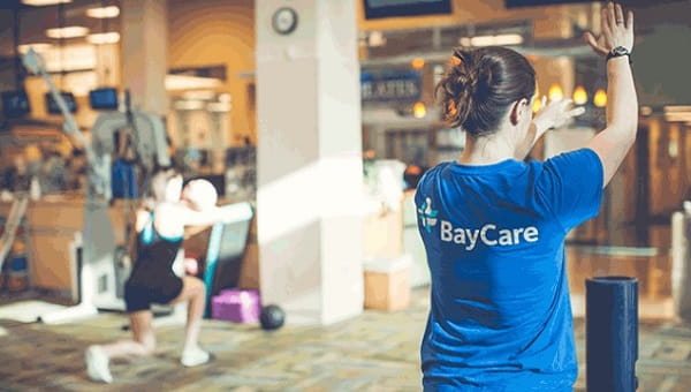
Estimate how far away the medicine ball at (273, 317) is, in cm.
650.4
